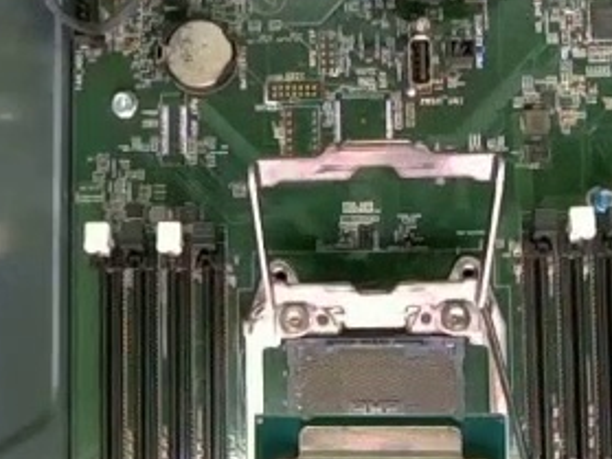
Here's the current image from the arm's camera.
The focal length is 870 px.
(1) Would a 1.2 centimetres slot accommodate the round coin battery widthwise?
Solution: no
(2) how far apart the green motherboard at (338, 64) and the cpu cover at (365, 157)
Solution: 3.1 centimetres
